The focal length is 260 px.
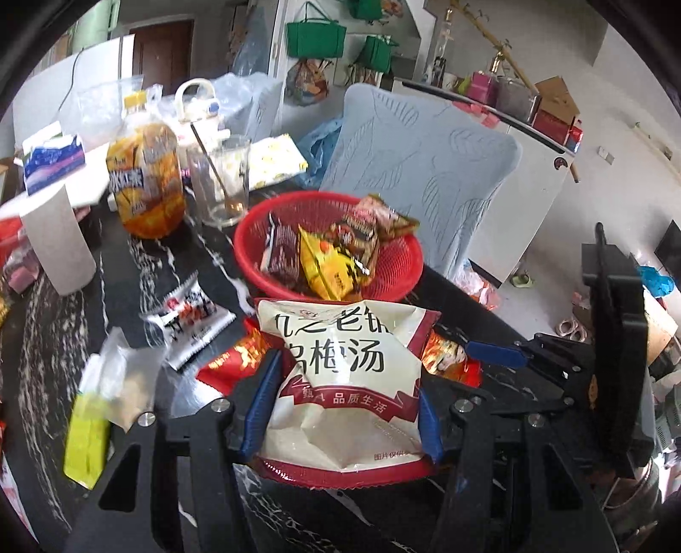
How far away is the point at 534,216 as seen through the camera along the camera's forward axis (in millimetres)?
1135

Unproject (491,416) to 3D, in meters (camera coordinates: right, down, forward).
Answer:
(0.051, 0.043, 0.069)

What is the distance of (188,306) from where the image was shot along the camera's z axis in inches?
7.59

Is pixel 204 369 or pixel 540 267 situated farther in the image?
pixel 540 267

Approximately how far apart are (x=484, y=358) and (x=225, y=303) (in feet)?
0.794

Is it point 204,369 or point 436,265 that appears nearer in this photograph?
point 204,369

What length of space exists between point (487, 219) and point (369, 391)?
63.40 inches

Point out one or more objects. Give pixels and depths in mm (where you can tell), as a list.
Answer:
- clear-wrapped snack (189, 319)
- white-and-maroon plum-drink pouch (347, 378): 87 mm
- yellow-and-clear bag (101, 403)
- black marbled counter (55, 340)
- red mesh basket (395, 272)

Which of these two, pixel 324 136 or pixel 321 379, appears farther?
pixel 324 136

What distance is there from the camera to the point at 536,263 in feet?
6.101

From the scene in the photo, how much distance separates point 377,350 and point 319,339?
23mm

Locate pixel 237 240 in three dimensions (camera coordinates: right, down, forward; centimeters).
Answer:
(-8.9, -4.2, 21.5)

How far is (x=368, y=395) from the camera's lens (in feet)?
0.281

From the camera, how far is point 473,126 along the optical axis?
440 mm

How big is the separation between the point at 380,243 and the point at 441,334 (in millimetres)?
115

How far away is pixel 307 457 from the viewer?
7.8 centimetres

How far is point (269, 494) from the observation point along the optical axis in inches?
5.21

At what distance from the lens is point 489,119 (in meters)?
1.009
